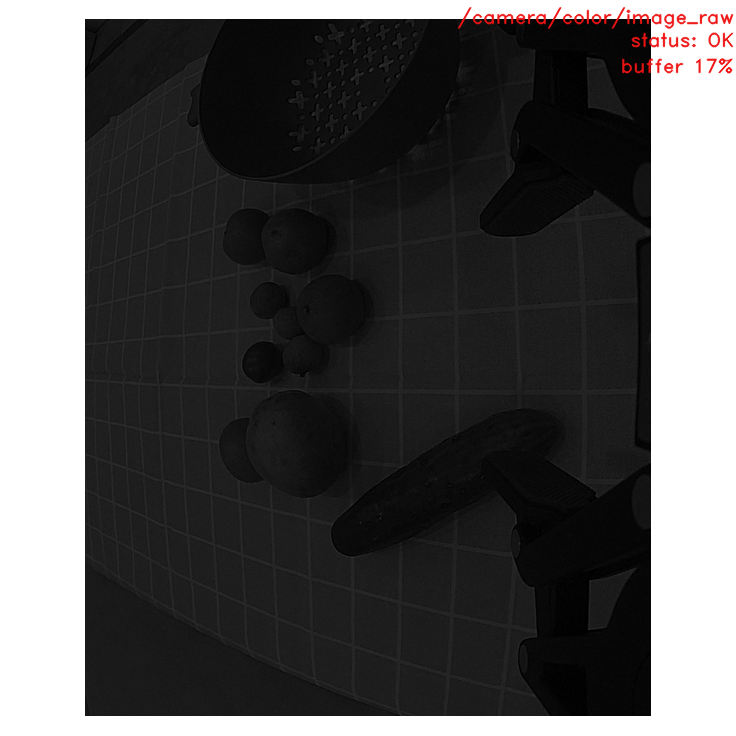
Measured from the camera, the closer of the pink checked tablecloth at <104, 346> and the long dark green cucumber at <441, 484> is the long dark green cucumber.
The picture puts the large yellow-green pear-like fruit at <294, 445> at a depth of 31.0 centimetres.
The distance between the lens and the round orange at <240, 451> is 35.4 centimetres.
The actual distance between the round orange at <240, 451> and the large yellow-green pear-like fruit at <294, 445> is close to 6.3 centimetres.
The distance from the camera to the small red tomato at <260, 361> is 36.9 centimetres.
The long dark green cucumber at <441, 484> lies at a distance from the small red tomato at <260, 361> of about 16.3 centimetres.
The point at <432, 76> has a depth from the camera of 24.2 centimetres.
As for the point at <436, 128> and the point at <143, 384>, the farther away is the point at <143, 384>.
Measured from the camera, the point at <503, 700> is 27.6 centimetres away.
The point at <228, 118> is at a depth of 32.5 centimetres.
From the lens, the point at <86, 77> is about 157.1 centimetres away.
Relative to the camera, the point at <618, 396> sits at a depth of 24.8 centimetres.
